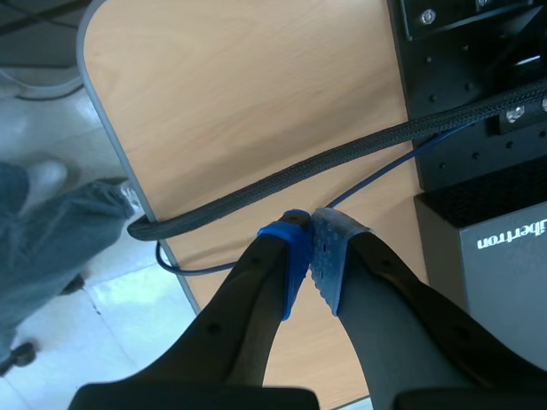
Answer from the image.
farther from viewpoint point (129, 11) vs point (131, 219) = Point (131, 219).
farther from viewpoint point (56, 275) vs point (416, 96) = Point (56, 275).
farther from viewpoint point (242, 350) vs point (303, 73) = Point (303, 73).
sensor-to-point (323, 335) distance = 37.0 centimeters.
